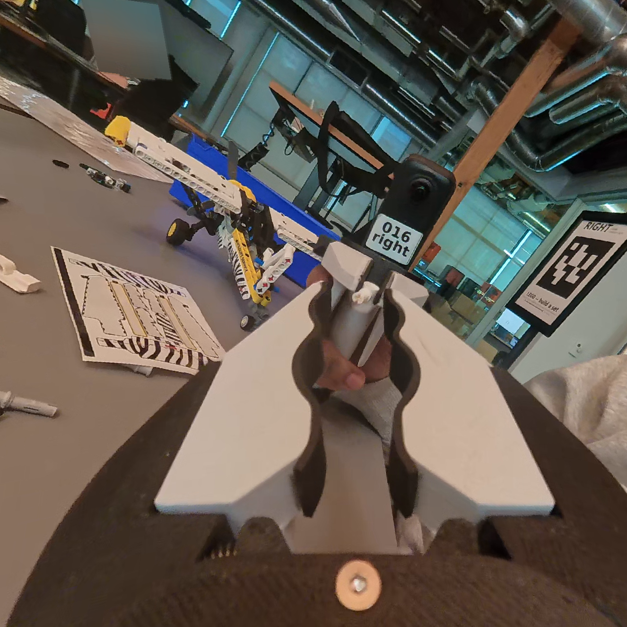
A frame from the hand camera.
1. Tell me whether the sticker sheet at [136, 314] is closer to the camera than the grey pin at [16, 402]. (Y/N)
N
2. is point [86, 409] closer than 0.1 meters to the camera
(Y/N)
N
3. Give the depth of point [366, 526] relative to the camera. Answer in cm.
22.0 centimeters
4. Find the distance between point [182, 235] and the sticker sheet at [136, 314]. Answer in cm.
20.7 centimeters
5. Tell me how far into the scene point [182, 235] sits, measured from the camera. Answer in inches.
18.4 inches
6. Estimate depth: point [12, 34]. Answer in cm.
216.6 centimeters
